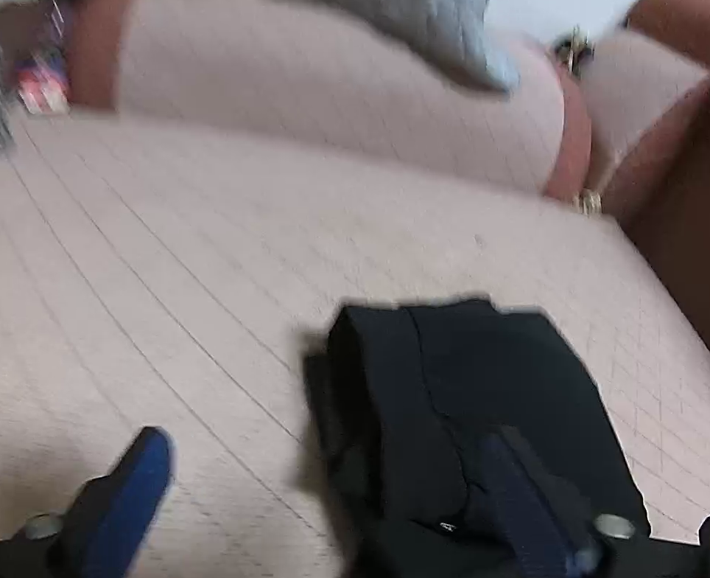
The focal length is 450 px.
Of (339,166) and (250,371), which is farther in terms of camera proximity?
(339,166)

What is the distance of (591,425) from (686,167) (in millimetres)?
679

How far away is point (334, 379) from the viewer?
9.80 inches

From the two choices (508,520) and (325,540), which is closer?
(508,520)

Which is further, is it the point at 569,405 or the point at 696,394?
the point at 696,394

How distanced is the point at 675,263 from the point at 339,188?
59.2 centimetres

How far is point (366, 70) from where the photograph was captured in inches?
20.75

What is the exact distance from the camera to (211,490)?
200 millimetres

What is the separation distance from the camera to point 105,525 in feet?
0.207

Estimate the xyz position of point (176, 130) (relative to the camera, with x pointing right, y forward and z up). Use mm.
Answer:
(-211, 489, 192)

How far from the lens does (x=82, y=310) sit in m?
0.252

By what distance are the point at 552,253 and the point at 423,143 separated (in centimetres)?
22.4

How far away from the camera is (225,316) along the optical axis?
0.290m

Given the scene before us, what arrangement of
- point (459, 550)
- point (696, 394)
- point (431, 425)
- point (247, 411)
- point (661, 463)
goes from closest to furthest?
point (459, 550) → point (431, 425) → point (247, 411) → point (661, 463) → point (696, 394)

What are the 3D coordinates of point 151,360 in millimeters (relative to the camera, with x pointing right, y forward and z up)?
(-120, 245, -41)

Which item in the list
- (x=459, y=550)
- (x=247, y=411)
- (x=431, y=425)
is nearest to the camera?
(x=459, y=550)

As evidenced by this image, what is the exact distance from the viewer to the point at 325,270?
35.9 cm

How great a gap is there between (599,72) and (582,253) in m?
0.455

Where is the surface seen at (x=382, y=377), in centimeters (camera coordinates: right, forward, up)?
(1.4, 22.2, -4.4)

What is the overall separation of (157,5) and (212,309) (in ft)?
1.390

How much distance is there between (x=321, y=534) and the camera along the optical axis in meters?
0.202

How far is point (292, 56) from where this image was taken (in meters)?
0.502

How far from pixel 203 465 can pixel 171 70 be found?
0.471 m
